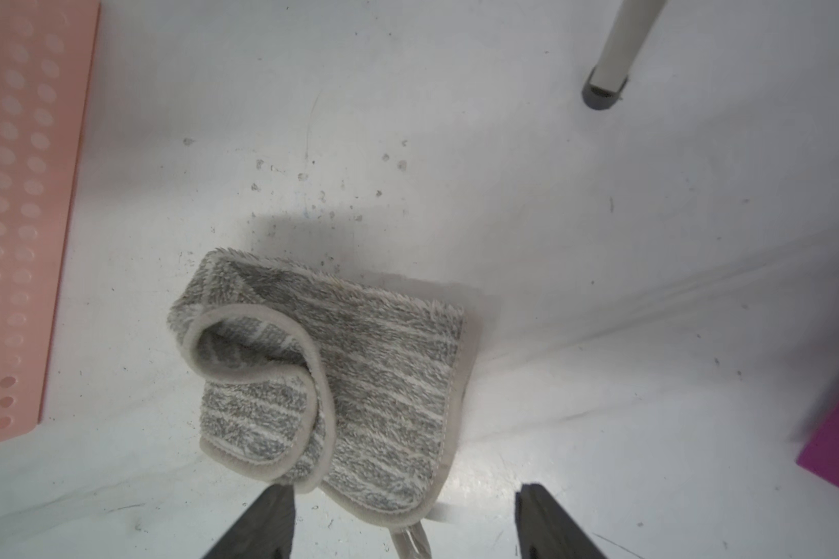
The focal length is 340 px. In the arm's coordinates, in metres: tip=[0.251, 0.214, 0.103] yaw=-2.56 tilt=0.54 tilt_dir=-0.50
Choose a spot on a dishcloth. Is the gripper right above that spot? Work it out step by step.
Dishcloth: at (369, 433)
Going straight down, the gripper lands at: (452, 414)
Error right in the image ≈ -0.042 m
Error up in the image ≈ -0.012 m
Image right, in the arm's axes = (cos(yaw), sin(yaw)) = (cos(-2.56), sin(-2.56)) = (-0.836, -0.549)
Image up, in the arm's axes = (-sin(yaw), cos(yaw)) = (0.549, -0.836)
Move = error right * image right + error up * image up = -0.042 * (-0.836, -0.549) + (-0.012) * (0.549, -0.836) = (0.029, 0.033) m
Goal = tip + move = (0.251, 0.214) + (0.029, 0.033) = (0.280, 0.247) m
Length of the move = sqrt(0.029^2 + 0.033^2) = 0.044 m
Lined up (within 0.02 m)? 0.044 >= 0.02, so no
